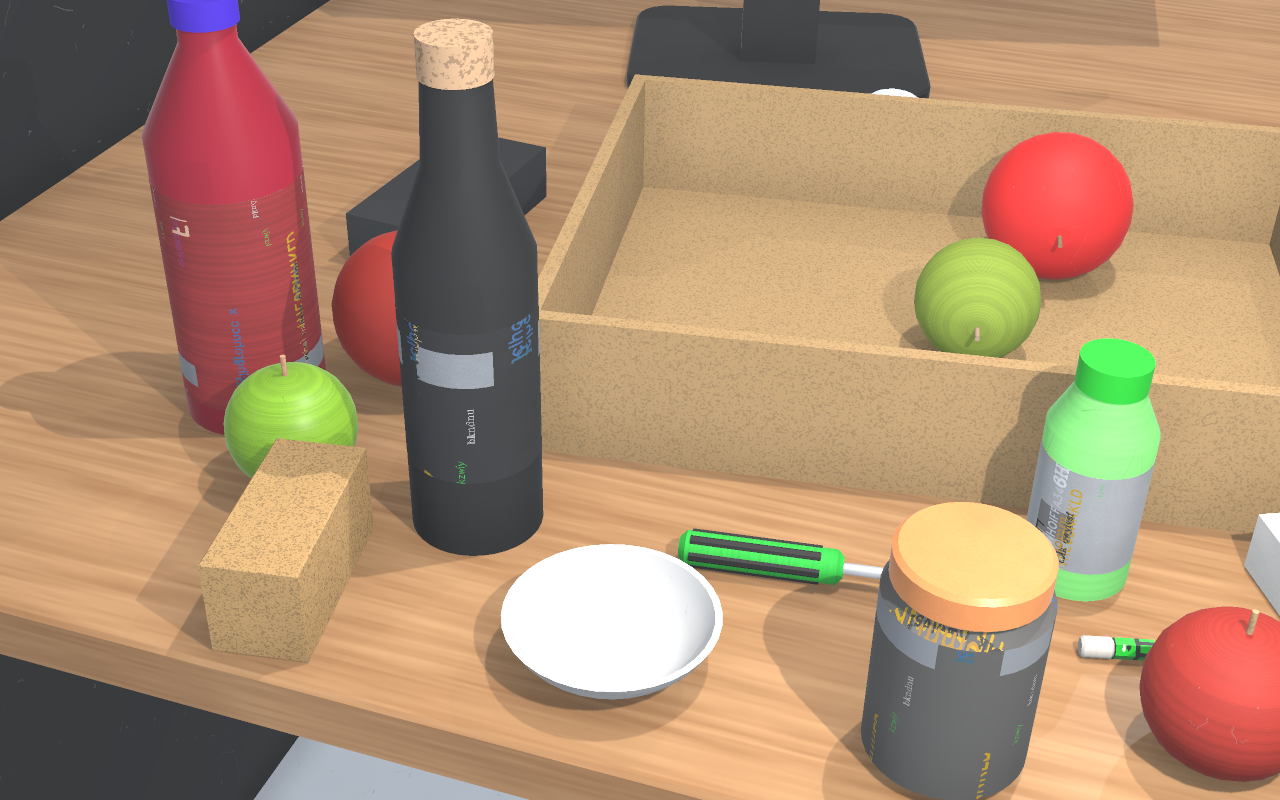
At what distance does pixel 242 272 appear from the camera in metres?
0.730

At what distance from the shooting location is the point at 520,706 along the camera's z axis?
0.628 meters

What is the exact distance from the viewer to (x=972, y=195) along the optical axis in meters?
0.976

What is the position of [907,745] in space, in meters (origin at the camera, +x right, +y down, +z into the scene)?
(0.097, 0.126, 0.576)

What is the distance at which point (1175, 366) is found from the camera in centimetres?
84.1

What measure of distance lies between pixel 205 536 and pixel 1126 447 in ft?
1.318

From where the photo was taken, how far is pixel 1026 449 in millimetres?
724

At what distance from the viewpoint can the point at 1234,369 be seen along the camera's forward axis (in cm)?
84.0

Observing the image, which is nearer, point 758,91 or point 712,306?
point 712,306

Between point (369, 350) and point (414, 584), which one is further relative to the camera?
point (369, 350)

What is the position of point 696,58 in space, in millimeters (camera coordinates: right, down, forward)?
(42, -254, 1177)

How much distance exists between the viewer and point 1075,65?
120.4 centimetres

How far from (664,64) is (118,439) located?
1.791 feet

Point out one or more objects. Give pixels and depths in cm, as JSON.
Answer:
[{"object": "bottle", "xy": [1097, 468], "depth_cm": 64.8}, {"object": "monitor", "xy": [781, 47], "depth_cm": 116.7}]

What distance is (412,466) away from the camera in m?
0.697

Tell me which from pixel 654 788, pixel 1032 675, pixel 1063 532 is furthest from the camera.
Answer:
pixel 1063 532

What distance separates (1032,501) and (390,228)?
403mm
